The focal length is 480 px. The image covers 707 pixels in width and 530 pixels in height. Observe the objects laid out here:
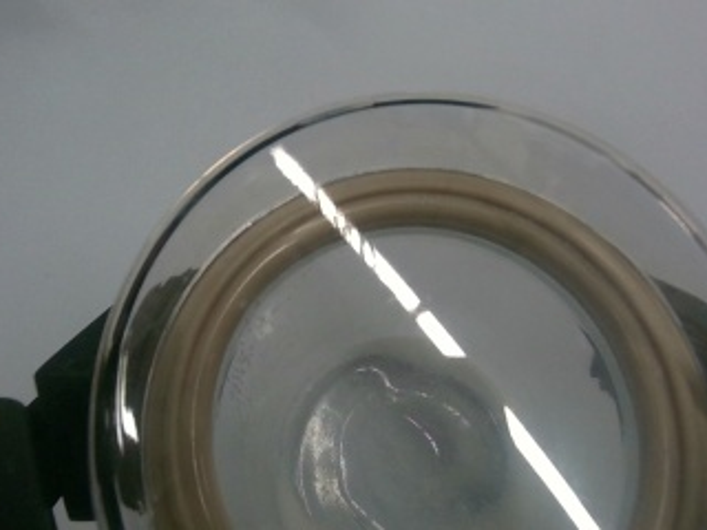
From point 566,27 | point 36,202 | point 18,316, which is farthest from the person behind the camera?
point 566,27

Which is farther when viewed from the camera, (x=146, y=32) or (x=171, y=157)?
(x=146, y=32)

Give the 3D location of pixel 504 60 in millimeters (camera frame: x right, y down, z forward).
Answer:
(71, -96, 224)

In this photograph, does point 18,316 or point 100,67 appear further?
point 100,67

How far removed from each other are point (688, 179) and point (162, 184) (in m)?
0.217

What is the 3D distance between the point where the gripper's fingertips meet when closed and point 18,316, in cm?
15.6

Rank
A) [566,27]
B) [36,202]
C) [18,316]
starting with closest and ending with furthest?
[18,316] → [36,202] → [566,27]

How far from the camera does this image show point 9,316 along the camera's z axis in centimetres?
18.4

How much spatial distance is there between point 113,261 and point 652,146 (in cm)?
22.6

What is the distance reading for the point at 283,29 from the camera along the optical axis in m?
0.243

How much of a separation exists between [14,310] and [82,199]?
0.052 meters

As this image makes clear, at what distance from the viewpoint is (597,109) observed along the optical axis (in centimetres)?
20.9

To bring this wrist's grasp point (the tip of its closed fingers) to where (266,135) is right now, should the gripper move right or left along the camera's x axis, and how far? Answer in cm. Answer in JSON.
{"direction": "left", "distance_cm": 4.9}

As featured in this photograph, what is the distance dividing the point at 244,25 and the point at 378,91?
0.277ft

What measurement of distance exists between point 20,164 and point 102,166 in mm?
38

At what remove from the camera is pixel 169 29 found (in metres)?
0.248

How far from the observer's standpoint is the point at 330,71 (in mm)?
228

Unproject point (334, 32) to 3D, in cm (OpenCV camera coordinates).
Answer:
(-0.9, -11.7, 24.0)

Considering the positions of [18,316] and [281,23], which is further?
[281,23]

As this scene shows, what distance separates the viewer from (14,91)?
236 mm

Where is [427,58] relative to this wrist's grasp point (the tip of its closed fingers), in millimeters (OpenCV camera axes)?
(25, -105, 116)

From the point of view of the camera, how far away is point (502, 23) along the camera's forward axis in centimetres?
23.6

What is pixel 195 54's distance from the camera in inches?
9.42

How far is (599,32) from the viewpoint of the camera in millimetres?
229

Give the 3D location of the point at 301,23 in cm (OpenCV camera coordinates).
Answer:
(-2.6, -12.3, 24.4)

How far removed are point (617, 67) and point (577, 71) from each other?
19 mm
